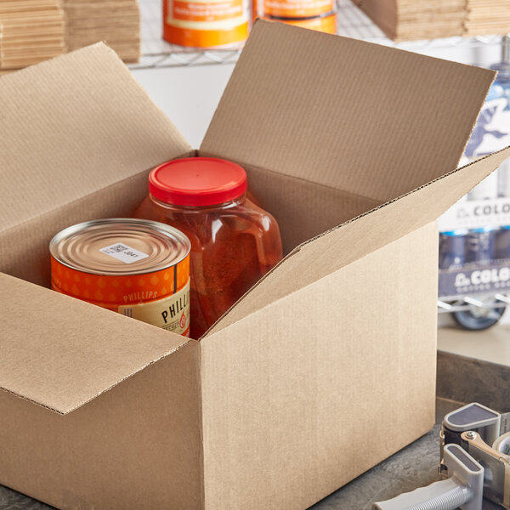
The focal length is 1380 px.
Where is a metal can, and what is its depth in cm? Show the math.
Location: (126, 269)
Edges: (49, 244), (189, 291)
Apparent size = √((189 − 49)² + (291 − 244)²) = 148 px
True size ≈ 15.9 cm
Depth = focal length × true size / apparent size = 1380 × 15.9 / 148 = 148.3 cm
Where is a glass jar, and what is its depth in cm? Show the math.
Location: (213, 230)
Edges: (188, 159), (237, 298)
Apparent size = √((237 − 188)² + (298 − 159)²) = 147 px
True size ≈ 17.5 cm
Depth = focal length × true size / apparent size = 1380 × 17.5 / 147 = 164.3 cm
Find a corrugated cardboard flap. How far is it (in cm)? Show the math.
Location: (346, 112)
Edges: (221, 102), (473, 122)
Apparent size = √((473 − 221)² + (122 − 102)²) = 253 px
True size ≈ 30.5 cm
Depth = focal length × true size / apparent size = 1380 × 30.5 / 253 = 166.4 cm
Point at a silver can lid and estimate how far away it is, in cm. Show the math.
Location: (119, 246)
Edges: (49, 246), (190, 246)
Apparent size = 190 − 49 = 141 px
True size ≈ 15.8 cm
Depth = focal length × true size / apparent size = 1380 × 15.8 / 141 = 154.6 cm
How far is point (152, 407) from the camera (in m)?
1.380
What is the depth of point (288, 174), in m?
1.700
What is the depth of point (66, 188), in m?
1.631
